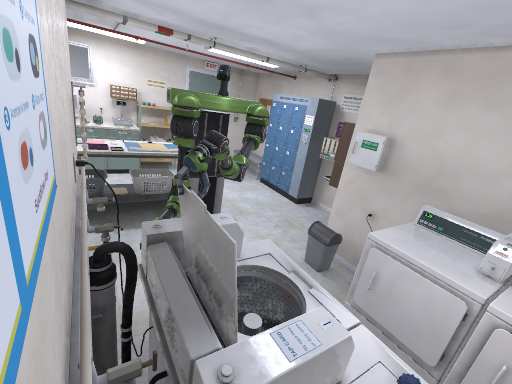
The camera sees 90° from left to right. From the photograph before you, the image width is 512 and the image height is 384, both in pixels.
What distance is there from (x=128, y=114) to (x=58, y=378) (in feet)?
17.771

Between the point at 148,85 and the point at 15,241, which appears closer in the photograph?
the point at 15,241

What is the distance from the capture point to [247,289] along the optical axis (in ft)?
4.437

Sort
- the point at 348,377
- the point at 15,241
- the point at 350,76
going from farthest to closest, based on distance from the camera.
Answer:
1. the point at 350,76
2. the point at 348,377
3. the point at 15,241

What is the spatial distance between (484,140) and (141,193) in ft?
11.964

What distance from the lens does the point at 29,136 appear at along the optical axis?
26.2cm

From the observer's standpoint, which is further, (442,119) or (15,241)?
(442,119)

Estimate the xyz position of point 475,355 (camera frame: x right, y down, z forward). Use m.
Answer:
(1.120, 0.834, 1.297)

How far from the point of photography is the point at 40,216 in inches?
11.48

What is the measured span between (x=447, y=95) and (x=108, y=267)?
2.581 metres

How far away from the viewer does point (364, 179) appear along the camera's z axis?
2716 mm

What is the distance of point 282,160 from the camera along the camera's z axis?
4908 mm

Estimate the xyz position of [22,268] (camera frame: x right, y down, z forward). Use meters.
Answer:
(-0.188, 0.062, 0.205)

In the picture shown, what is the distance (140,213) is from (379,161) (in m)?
2.989

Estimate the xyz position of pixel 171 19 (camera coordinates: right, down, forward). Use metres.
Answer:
(-0.848, -1.731, 2.552)

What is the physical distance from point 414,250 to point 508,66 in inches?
56.62

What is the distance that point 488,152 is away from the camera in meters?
1.865

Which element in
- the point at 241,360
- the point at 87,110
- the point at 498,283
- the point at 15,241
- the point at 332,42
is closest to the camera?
the point at 15,241

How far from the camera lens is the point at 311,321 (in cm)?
70.1

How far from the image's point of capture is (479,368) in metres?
1.267

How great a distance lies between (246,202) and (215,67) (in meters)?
3.127

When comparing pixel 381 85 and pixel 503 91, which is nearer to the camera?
pixel 503 91

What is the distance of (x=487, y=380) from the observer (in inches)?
48.96
